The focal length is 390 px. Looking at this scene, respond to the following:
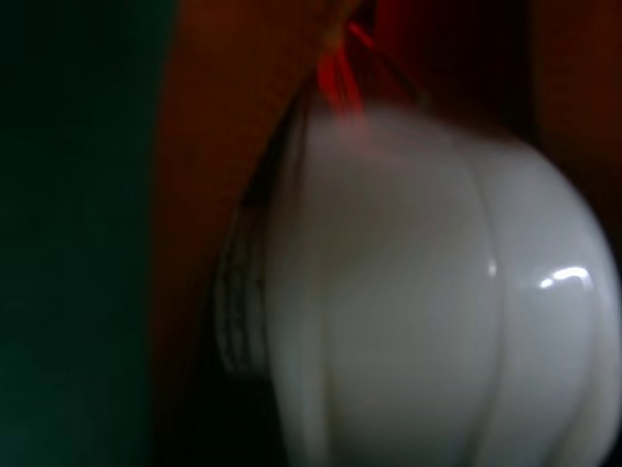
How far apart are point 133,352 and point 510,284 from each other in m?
0.070

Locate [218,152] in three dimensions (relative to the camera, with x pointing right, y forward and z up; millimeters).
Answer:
(-18, 75, 16)

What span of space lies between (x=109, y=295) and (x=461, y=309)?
0.202ft

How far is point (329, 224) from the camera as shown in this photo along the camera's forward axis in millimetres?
77

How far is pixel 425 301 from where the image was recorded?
7.0 cm

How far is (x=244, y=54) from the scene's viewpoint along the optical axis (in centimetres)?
7.3

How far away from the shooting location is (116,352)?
2.64 inches

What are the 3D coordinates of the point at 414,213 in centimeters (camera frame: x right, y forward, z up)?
(2.1, 7.6, 0.4)

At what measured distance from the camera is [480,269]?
71 millimetres

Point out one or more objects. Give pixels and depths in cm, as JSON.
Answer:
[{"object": "white box", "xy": [428, 293], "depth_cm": 7.1}]

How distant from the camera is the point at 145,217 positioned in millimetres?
66

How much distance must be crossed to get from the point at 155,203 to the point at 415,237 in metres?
0.048

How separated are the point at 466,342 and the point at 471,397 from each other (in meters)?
0.010

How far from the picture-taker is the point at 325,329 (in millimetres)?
72

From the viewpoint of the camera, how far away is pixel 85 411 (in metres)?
0.064
